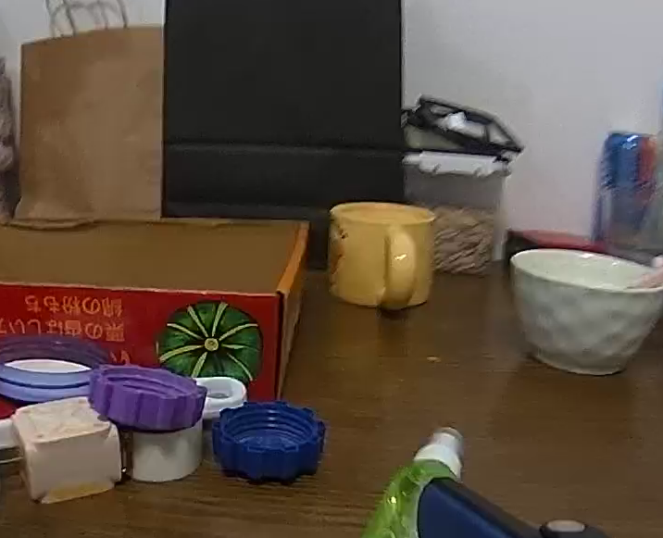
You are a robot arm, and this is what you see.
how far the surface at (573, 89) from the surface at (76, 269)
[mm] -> About 589mm.
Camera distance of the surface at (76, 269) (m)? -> About 0.592m from the camera.
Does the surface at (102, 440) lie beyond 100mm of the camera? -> Yes
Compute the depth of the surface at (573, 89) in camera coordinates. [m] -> Roughly 0.766m from the viewpoint.
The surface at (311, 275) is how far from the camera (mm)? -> I'd say 688mm.
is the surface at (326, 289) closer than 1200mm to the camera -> Yes
